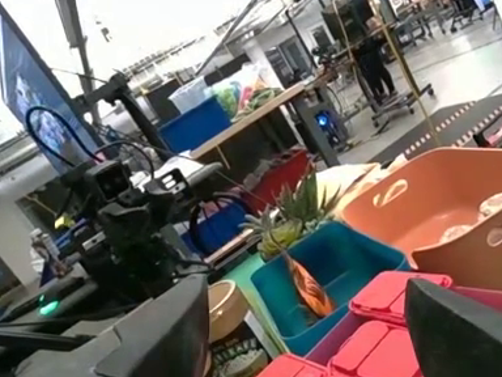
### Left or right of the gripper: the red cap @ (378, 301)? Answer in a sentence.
The side of the gripper that the red cap @ (378, 301) is on is the right.

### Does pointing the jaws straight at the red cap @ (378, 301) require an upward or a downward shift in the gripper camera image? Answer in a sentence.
Going by the hand-eye camera, the hand must shift toward the red cap @ (378, 301) down.

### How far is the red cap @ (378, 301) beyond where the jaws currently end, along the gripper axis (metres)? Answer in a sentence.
Looking down the gripper's axis, the fingertips are behind the red cap @ (378, 301) by 0.152 meters.

